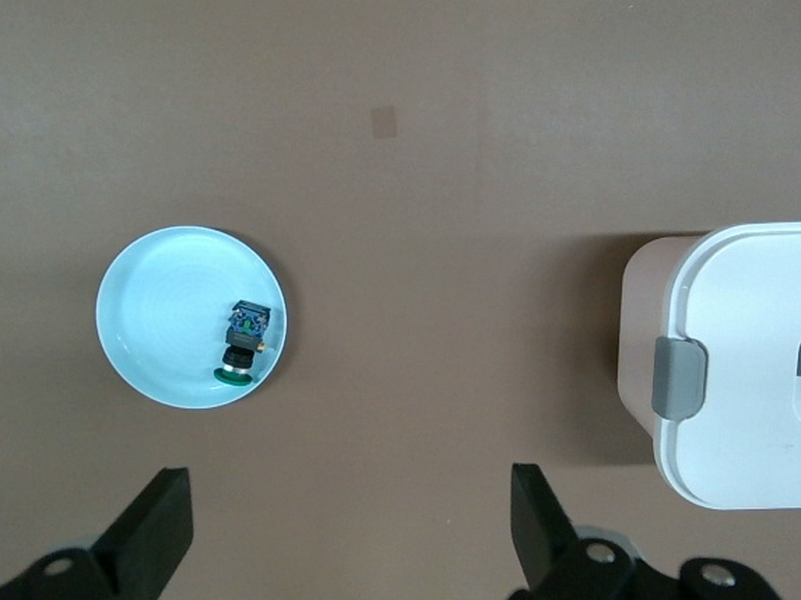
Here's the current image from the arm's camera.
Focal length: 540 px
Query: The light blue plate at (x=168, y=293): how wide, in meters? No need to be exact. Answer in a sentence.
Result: From the image, the width of the light blue plate at (x=168, y=293) is estimated at 0.19 m.
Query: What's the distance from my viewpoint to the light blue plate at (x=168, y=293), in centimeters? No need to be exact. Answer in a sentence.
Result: The depth of the light blue plate at (x=168, y=293) is 54 cm.
